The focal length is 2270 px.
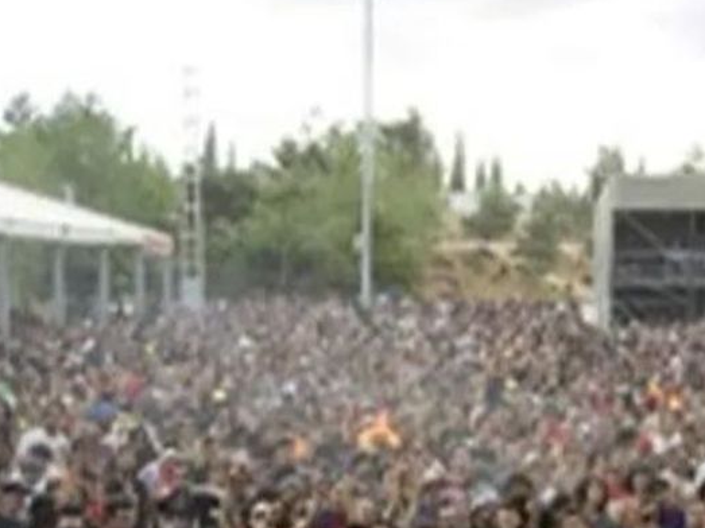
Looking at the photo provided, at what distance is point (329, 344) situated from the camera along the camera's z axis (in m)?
39.9

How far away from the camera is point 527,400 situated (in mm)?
25140

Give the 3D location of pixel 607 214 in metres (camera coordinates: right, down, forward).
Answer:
(5.13, -0.99, 46.03)

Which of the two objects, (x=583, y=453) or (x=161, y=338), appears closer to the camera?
(x=583, y=453)

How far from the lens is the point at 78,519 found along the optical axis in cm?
1131

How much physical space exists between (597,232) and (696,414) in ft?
80.8

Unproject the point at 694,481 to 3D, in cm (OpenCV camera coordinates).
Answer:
(239, 152, 1583)

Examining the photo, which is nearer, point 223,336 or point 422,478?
point 422,478

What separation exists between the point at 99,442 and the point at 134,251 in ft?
128

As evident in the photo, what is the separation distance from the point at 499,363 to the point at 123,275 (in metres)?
46.9

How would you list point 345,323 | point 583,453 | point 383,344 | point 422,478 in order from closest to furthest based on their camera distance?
point 422,478 → point 583,453 → point 383,344 → point 345,323

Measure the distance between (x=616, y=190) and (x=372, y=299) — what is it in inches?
943

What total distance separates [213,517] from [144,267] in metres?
51.8

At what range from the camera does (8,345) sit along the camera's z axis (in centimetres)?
3420

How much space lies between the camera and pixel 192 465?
17.1 meters

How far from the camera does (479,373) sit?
1210 inches

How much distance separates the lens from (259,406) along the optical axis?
79.2ft

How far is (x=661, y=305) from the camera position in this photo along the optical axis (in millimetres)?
46291

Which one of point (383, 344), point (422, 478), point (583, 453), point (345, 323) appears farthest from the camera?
point (345, 323)

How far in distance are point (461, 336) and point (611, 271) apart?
3627 millimetres

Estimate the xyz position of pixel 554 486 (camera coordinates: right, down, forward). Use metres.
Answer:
(1.32, 1.46, 14.81)

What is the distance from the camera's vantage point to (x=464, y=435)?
19.8 m
